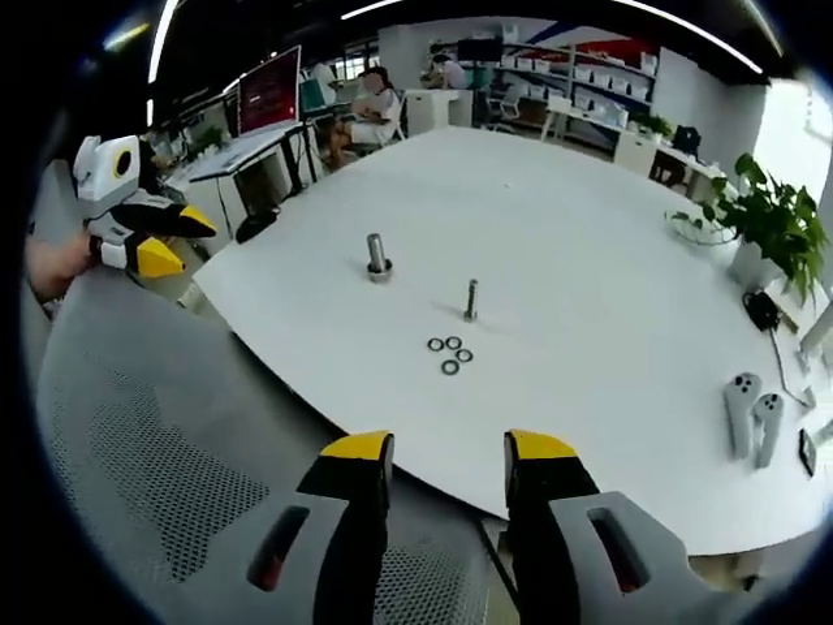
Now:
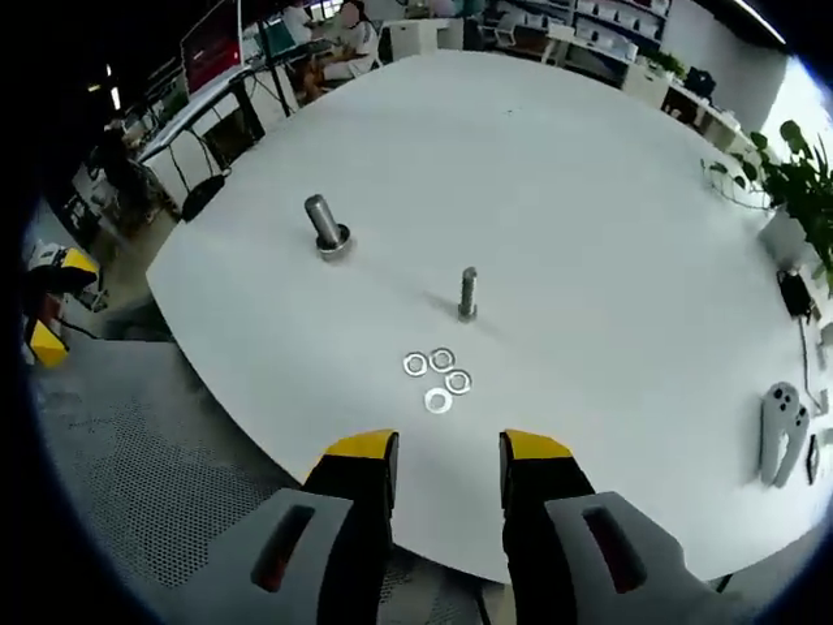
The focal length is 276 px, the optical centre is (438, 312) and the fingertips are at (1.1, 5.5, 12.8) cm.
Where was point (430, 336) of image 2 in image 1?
[446, 329]
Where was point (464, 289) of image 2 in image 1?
[470, 296]
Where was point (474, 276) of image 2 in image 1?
[476, 284]
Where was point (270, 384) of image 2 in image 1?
[323, 360]
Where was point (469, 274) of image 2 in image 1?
[473, 283]
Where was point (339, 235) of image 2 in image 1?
[384, 265]
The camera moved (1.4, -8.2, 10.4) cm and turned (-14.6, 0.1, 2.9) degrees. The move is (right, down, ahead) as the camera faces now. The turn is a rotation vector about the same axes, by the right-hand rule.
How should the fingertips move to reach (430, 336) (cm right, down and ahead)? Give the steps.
Same point in image 1: (446, 329)
Lens distortion: small
With the camera's turn undone = (446, 329) rotated by (14.6, -0.1, -2.9) degrees = (445, 258)
Shift in y = 258 - 336 = -78 px
Pixels from centre = 258 - 312 = -54 px
Depth = (focal length * move down - pixels from centre * move ahead) / shift = (276 * (-8.2) - (-54) * 10.4) / (-78) = (-2263.2 - (-561.6)) / (-78) = -1701.6 / (-78) = 21.8 cm
Right of the camera = (x - centre x) * depth / focal length = (430 - 438) * 21.8 / 276 = -0.6 cm
Down from the camera = (y - centre y) * depth / focal length = (336 - 312) * 21.8 / 276 = 1.9 cm
From the fingertips = (right, down, depth) - fingertips = (-0.6, 1.9, 21.8) - (1.1, 5.5, 12.8) = (-1.7, -3.6, 9.0) cm
Between the fingers? no
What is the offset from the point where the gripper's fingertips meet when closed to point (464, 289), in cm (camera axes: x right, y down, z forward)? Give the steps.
Same point in image 1: (470, 296)
Lens distortion: small
With the camera's turn undone = (470, 296) rotated by (14.6, -0.1, -2.9) degrees = (468, 221)
Shift in y = 221 - 289 = -68 px
Pixels from centre = 221 - 312 = -91 px
Depth = (focal length * move down - pixels from centre * move ahead) / shift = (276 * (-8.2) - (-91) * 10.4) / (-68) = (-2263.2 - (-946.4)) / (-68) = -1316.8 / (-68) = 19.4 cm
Right of the camera = (x - centre x) * depth / focal length = (464 - 438) * 19.4 / 276 = 1.8 cm
Down from the camera = (y - centre y) * depth / focal length = (289 - 312) * 19.4 / 276 = -1.6 cm
From the fingertips = (right, down, depth) - fingertips = (1.8, -1.6, 19.4) - (1.1, 5.5, 12.8) = (0.7, -7.1, 6.6) cm
Between the fingers? no
